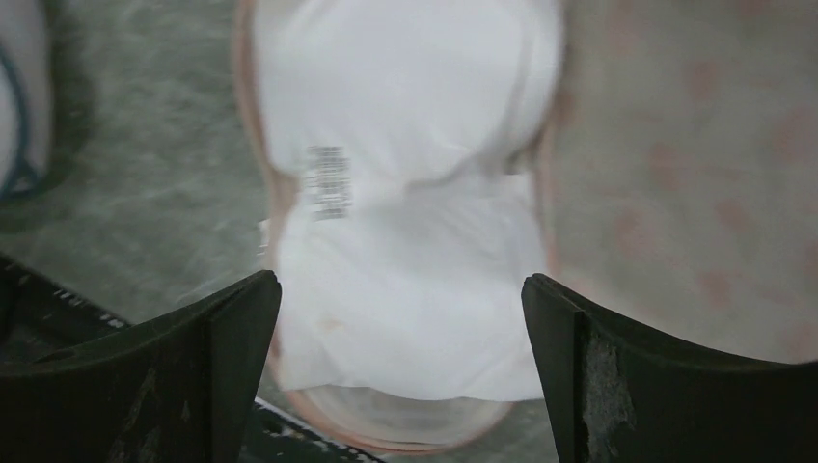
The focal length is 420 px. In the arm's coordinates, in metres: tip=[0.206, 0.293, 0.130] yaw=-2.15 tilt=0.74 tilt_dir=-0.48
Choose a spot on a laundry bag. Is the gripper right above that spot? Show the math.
Laundry bag: pixel (24, 34)
Where the gripper would land: (419, 244)
Gap right in the picture: about -0.221 m
Gap up in the picture: about 0.115 m
Picture right, in the arm's axes = (cos(yaw), sin(yaw)) = (cos(-2.15), sin(-2.15)) = (-0.547, -0.837)
Picture up, in the arm's axes = (-sin(yaw), cos(yaw)) = (0.837, -0.547)
Move = gap right * picture right + gap up * picture up = -0.221 * (-0.547, -0.837) + 0.115 * (0.837, -0.547) = (0.217, 0.122) m
New position = tip + move = (0.206, 0.293) + (0.217, 0.122) = (0.423, 0.415) m
Length of the move = sqrt(0.217^2 + 0.122^2) = 0.249 m
Lined up (within 0.02 m)? 0.249 >= 0.02, so no
